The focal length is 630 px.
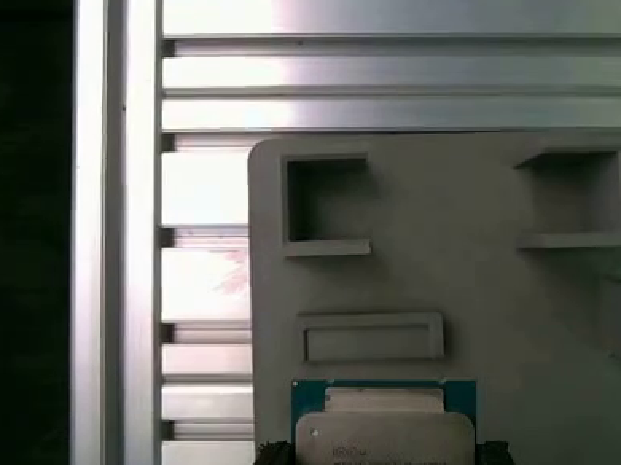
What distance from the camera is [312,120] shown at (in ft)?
0.87

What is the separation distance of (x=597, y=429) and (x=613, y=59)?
0.15m

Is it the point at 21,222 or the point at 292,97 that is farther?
the point at 21,222

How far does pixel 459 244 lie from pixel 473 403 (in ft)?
0.34

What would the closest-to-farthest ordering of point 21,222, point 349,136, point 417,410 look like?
point 417,410
point 349,136
point 21,222

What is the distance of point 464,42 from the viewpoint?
10.27 inches

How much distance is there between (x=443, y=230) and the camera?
0.830 feet

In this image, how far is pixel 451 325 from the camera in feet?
0.83

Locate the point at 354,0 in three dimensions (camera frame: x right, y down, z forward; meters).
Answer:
(0.019, -0.098, 0.263)

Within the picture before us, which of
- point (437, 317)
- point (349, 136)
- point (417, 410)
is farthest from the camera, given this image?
point (349, 136)

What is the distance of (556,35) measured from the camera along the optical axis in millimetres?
258

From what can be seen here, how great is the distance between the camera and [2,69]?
3.709 feet

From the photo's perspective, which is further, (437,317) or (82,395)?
(82,395)

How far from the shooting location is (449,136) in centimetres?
25.4

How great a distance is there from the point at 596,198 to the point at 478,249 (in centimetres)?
4.9

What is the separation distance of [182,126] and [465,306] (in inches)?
5.47

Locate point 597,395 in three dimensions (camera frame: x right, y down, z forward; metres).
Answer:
(0.116, 0.066, 0.249)

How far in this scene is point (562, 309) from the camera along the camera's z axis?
0.25 meters

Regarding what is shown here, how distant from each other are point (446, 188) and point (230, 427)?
0.434ft

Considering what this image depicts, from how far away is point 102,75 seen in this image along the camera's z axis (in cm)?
26.8

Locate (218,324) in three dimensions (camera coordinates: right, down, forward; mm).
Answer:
(-38, 38, 265)

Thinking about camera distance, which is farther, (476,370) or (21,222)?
(21,222)

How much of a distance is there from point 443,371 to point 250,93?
14.0 cm
